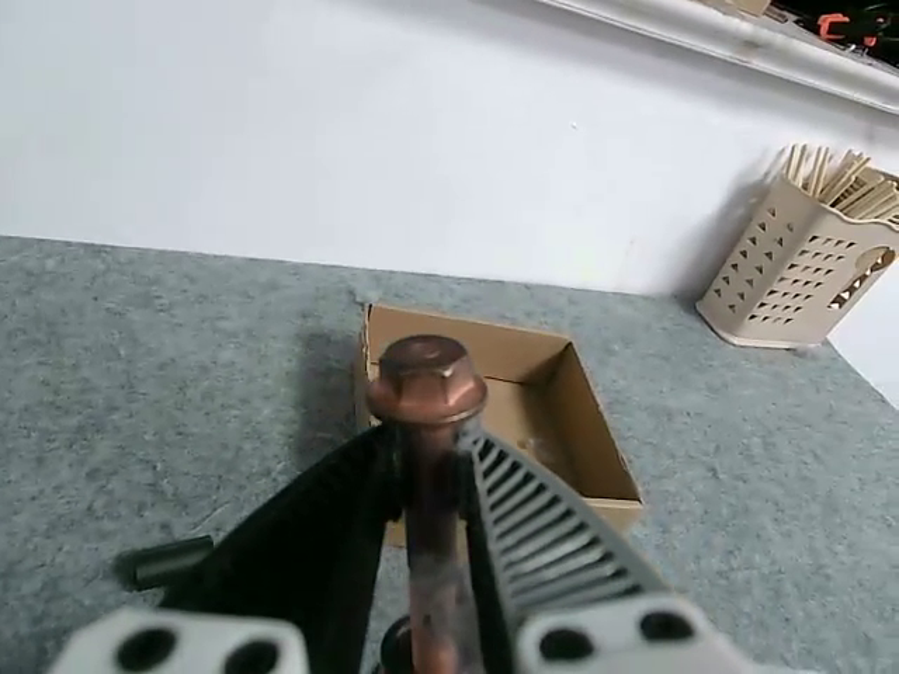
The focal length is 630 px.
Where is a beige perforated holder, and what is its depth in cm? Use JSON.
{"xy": [788, 266], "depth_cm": 57.8}
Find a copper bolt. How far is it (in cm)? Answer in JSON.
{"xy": [424, 386], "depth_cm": 10.0}
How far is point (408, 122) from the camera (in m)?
0.472
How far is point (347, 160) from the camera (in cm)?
47.9
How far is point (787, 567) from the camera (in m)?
0.423
